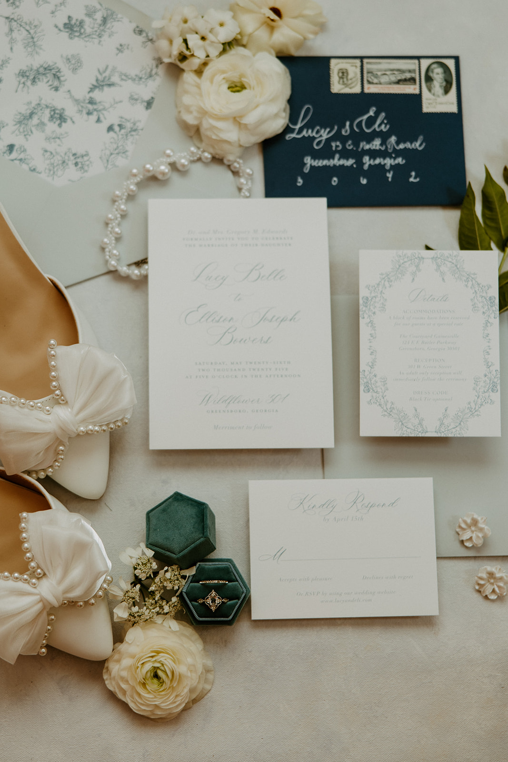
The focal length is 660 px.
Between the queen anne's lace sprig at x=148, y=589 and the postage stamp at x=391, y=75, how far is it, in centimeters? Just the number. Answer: 40.3
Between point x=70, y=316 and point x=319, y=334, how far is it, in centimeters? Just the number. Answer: 17.2
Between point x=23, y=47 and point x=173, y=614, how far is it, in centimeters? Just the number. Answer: 40.7
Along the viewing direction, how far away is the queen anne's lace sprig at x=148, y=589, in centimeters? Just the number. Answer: 43.0
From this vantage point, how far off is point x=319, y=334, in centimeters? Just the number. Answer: 46.3
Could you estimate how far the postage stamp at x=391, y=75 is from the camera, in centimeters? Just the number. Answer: 48.7
